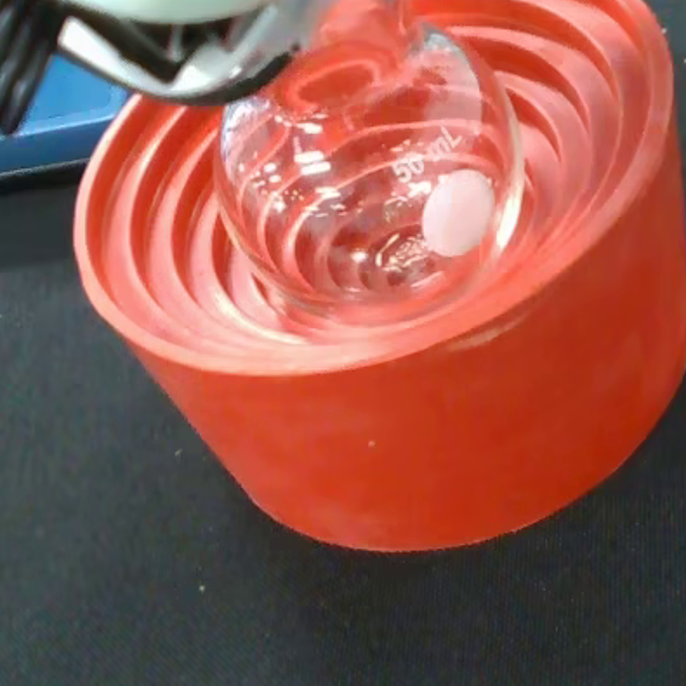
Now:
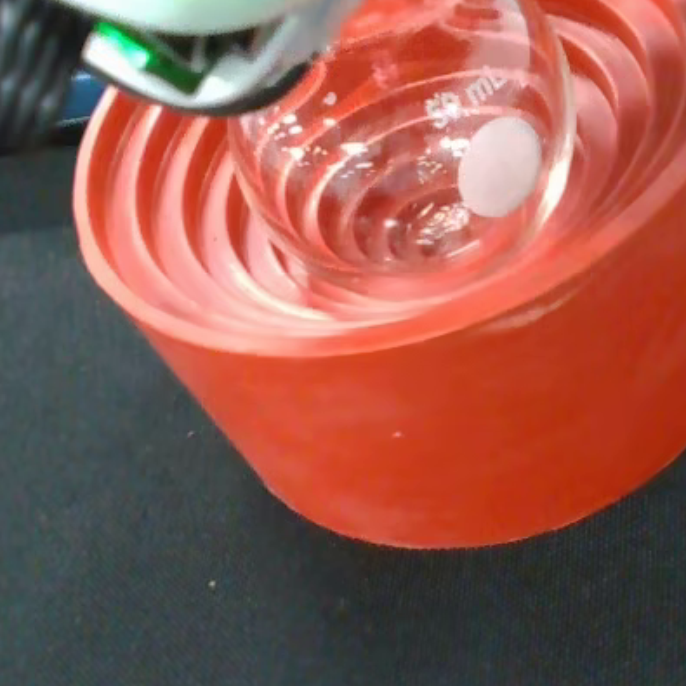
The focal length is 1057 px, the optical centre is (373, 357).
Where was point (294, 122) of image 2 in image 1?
[272, 171]
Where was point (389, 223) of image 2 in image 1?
[360, 256]
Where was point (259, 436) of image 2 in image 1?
[247, 449]
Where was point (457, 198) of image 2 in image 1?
[421, 235]
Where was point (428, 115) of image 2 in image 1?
[392, 162]
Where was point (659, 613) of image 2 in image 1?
[607, 602]
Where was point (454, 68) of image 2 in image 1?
[415, 120]
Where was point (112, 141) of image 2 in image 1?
[108, 185]
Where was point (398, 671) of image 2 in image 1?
[374, 661]
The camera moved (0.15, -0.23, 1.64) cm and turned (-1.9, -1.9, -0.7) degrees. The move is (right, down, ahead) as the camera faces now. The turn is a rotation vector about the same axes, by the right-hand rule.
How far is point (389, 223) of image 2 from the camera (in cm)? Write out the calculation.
Same point in image 1: (360, 256)
Lens distortion: small
With the camera's turn undone = (360, 256) rotated by (1.9, 1.9, 0.7) degrees = (397, 221)
Shift in x = 397 − 389 = 8 px, too small to triangulate
Estimated depth ≈ 14.1 cm
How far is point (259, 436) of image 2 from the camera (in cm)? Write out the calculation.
Same point in image 1: (247, 449)
Lens distortion: small
With the camera's turn undone = (247, 449) rotated by (1.9, 1.9, 0.7) degrees = (282, 412)
Shift in y = 412 − 436 = -24 px
Pixels from centre = 412 − 357 = 55 px
Depth = (focal length × move down − pixels from centre × move ahead) / shift = (1057 × (-0.23) − 55 × 1.64) / (-24) = (-243.11 − 90.2) / (-24) = -333.31 / (-24) = 13.9 cm
